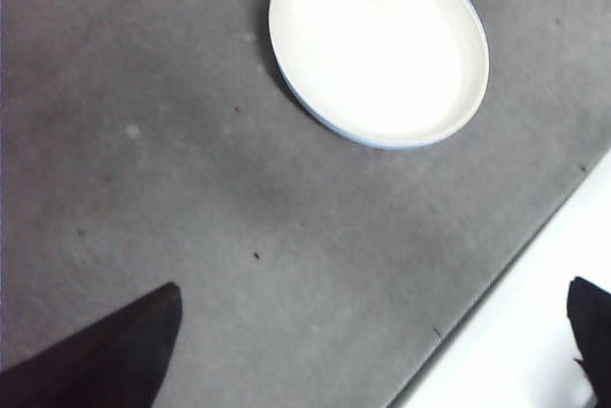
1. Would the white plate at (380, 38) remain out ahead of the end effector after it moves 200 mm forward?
Yes.
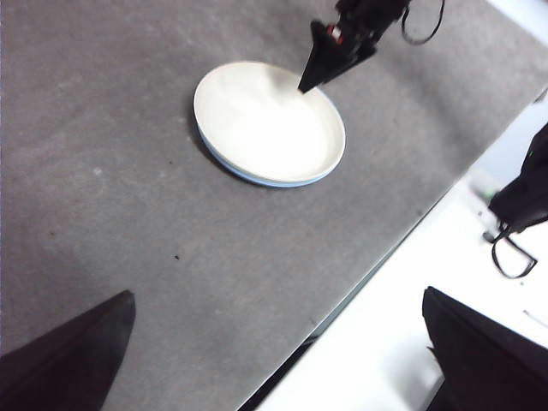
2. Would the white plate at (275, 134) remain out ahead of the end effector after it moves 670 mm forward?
No.
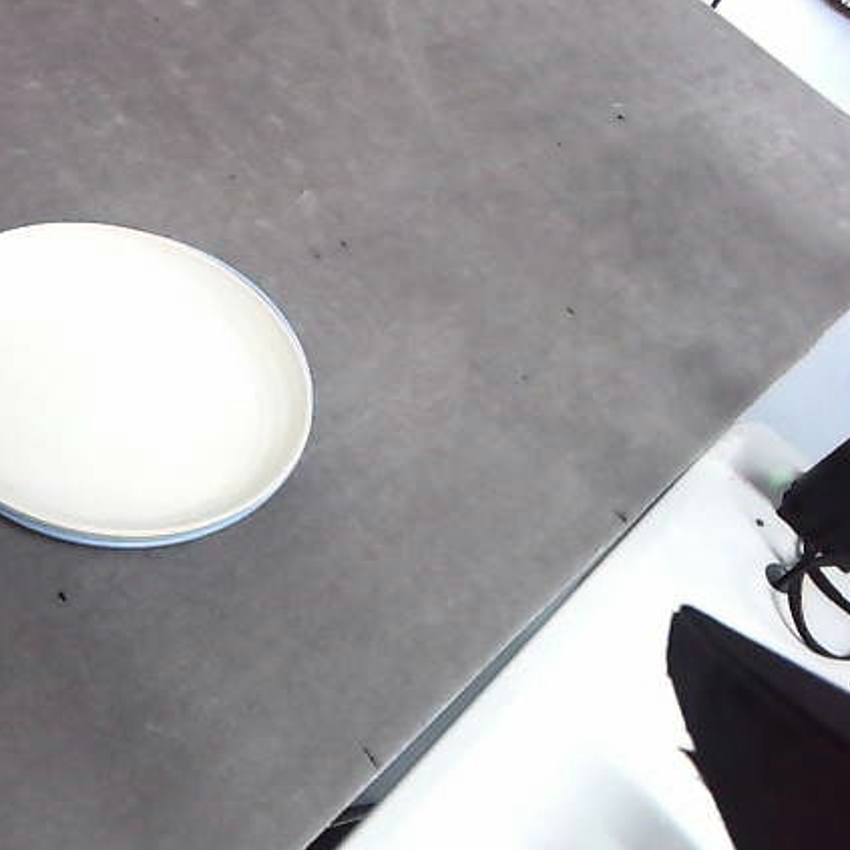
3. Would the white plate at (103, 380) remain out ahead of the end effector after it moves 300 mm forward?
Yes.
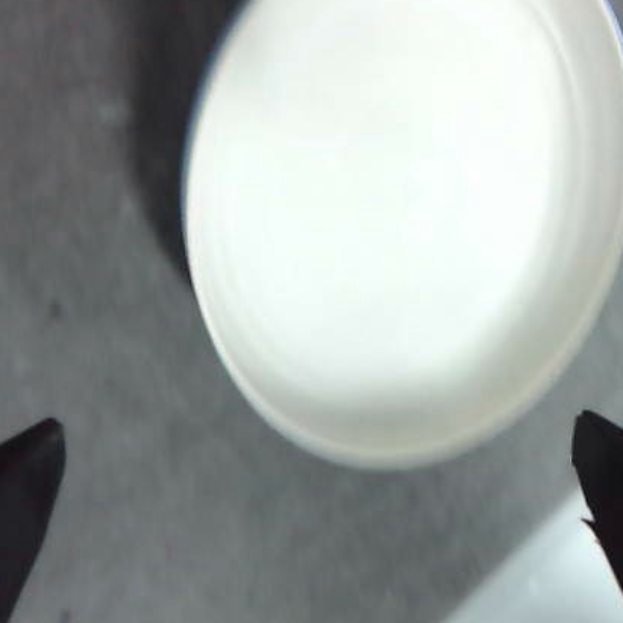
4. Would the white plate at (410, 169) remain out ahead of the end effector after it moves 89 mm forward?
Yes.
